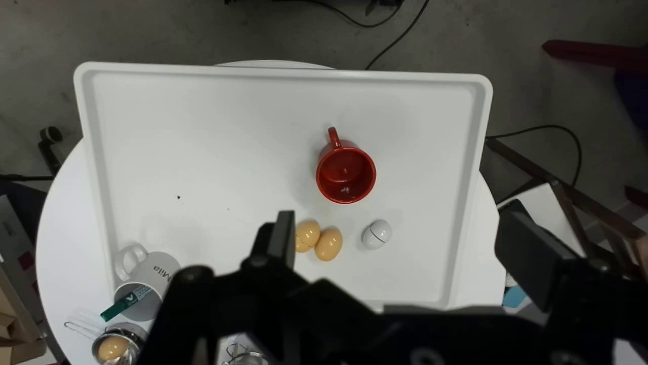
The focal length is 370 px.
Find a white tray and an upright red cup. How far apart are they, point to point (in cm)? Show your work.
White tray: pixel (202, 127), depth ≈ 62.0 cm
Upright red cup: pixel (346, 174), depth ≈ 63.5 cm
Difference across the image ≈ 25.2 cm
Depth difference = 63.5 − 62.0 = 1.5 cm
Total distance = √(difference across the image² + depth difference²) = √(25.2² + 1.5²) = 25.2 cm
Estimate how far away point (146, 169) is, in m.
0.646
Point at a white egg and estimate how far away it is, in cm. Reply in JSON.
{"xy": [377, 234], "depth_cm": 64.6}
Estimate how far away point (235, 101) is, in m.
0.607
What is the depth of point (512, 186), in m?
1.530
